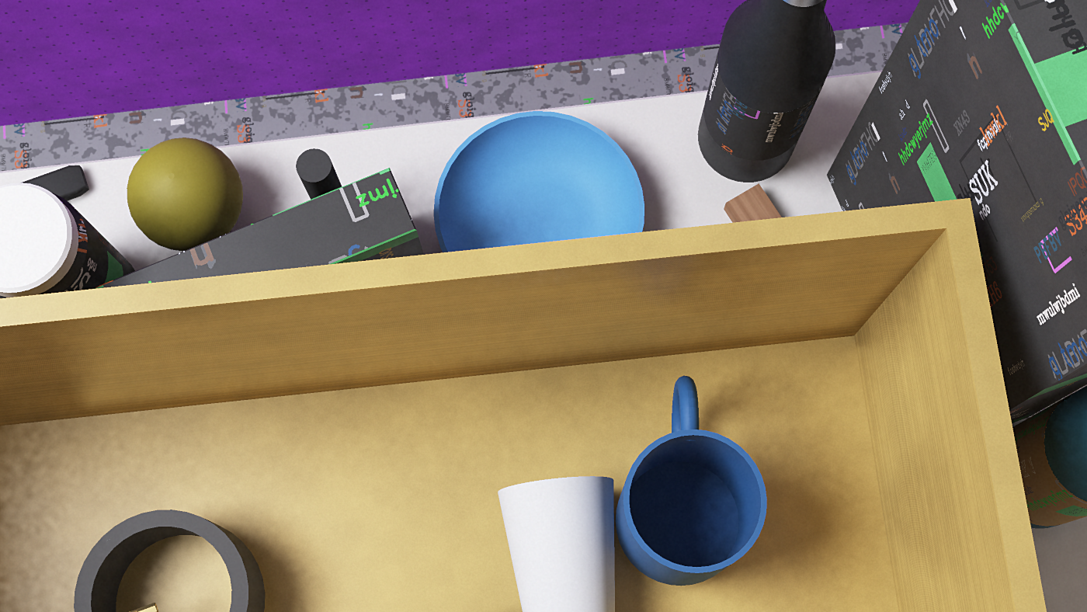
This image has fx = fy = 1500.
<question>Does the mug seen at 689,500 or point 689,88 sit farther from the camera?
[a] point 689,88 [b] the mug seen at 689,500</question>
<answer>a</answer>
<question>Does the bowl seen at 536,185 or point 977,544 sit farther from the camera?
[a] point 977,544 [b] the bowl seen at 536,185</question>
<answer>b</answer>
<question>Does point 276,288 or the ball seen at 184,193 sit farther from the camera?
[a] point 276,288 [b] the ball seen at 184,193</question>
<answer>b</answer>
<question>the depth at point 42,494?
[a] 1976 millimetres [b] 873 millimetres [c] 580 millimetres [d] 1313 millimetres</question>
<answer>b</answer>
